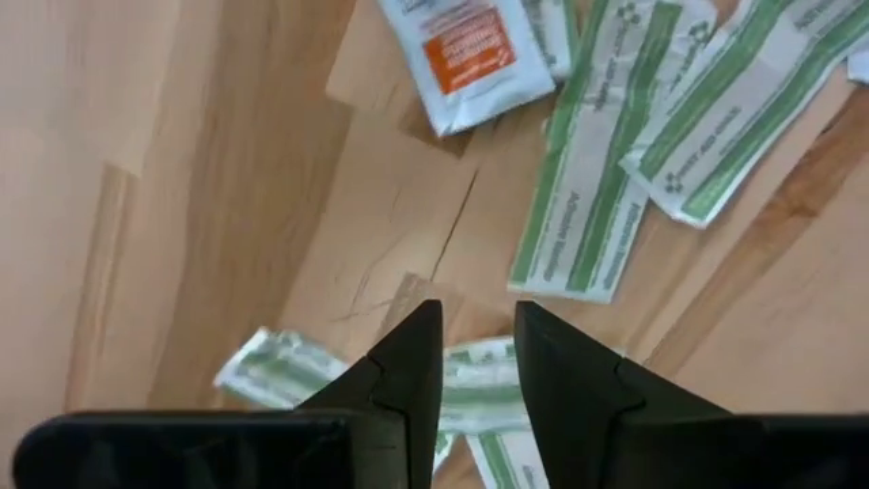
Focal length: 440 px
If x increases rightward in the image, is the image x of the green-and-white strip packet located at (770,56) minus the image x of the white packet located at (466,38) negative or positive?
Positive.
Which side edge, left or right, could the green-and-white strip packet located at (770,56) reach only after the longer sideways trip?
Left.
